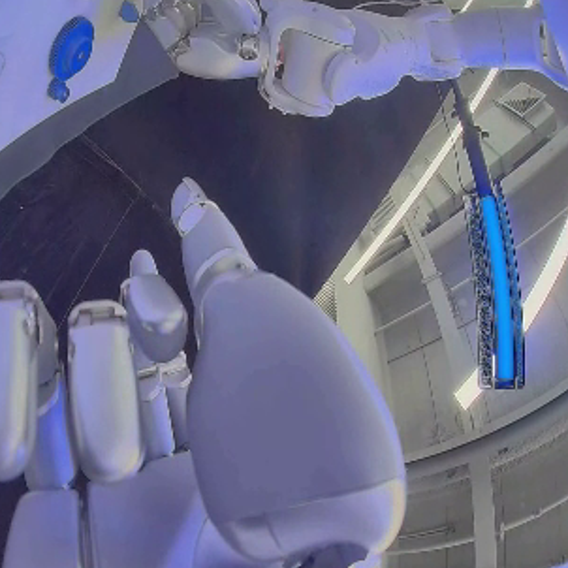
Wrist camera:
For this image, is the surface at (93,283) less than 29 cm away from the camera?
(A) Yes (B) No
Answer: (B) No
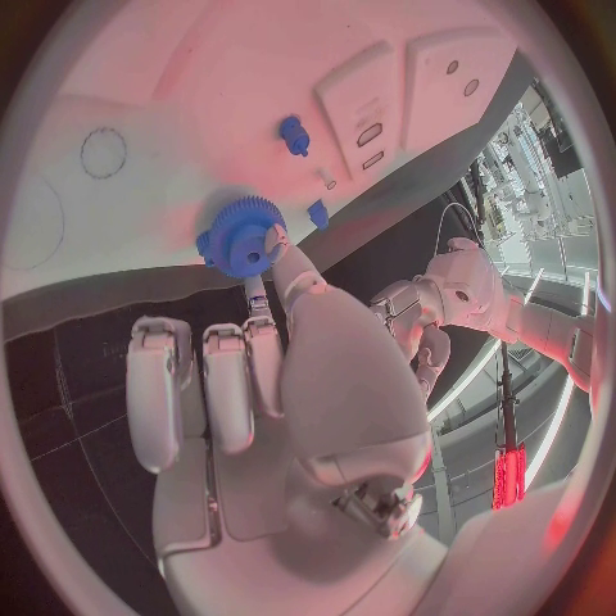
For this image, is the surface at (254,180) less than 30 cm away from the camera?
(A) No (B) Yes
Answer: (B) Yes
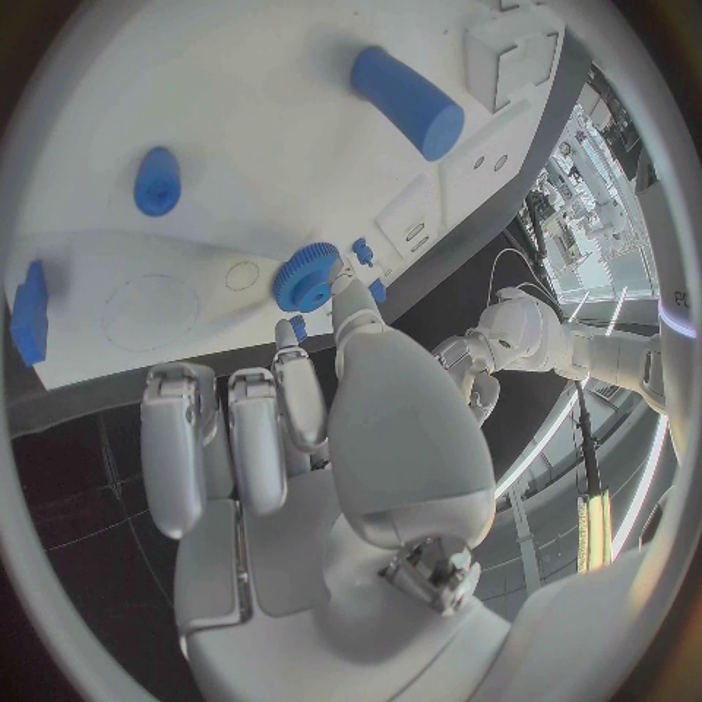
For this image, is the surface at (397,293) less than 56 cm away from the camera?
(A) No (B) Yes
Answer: (B) Yes
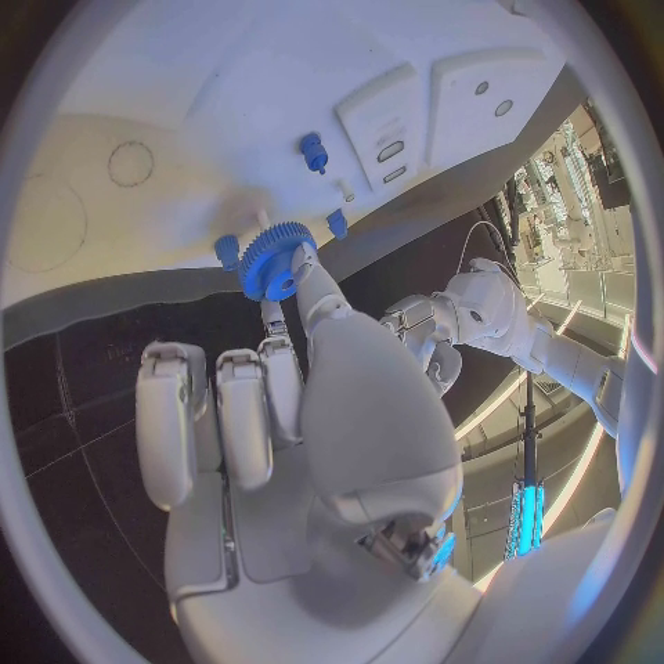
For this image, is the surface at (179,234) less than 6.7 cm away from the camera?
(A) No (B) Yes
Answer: (A) No
